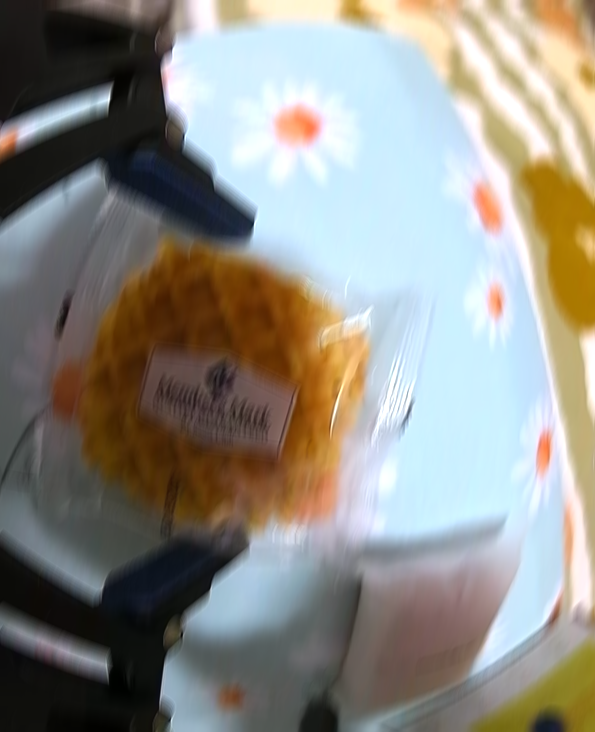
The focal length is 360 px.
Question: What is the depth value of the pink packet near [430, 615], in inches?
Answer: 4.0

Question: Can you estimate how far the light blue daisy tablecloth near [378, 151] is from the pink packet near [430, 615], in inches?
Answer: 7.3

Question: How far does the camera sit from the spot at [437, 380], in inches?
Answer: 5.2

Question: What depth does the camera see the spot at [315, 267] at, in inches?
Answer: 4.9

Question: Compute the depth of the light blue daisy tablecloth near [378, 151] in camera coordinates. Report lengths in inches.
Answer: 5.0

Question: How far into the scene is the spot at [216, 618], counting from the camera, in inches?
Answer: 4.6

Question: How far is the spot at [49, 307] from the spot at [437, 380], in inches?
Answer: 6.0

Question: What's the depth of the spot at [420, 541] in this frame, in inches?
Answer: 5.2

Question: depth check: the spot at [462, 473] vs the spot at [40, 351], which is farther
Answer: spot at [462, 473]

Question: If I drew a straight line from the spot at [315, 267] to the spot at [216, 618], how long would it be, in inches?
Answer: 5.7

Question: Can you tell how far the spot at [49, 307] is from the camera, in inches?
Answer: 4.2

